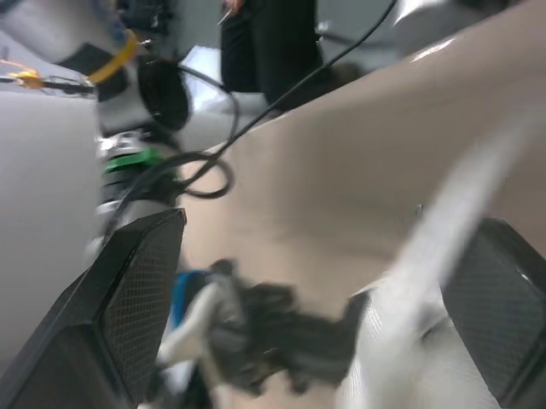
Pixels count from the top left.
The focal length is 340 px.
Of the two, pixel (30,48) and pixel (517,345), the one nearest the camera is pixel (517,345).
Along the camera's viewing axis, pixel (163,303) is 81 mm out.
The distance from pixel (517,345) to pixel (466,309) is 16 mm.
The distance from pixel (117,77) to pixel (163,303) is 245 mm.
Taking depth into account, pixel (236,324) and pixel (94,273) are 135 mm apart.
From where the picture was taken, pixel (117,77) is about 267 mm away.
